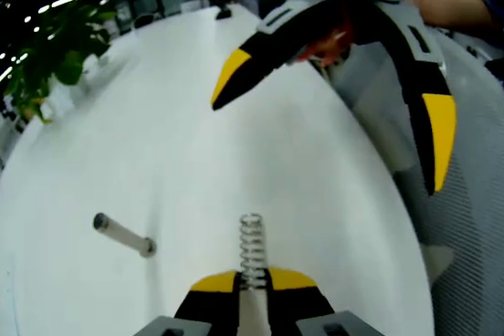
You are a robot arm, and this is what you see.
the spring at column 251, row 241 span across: 0.7 inches
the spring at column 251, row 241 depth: 5.1 inches
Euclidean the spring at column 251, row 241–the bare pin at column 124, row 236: 3.4 inches
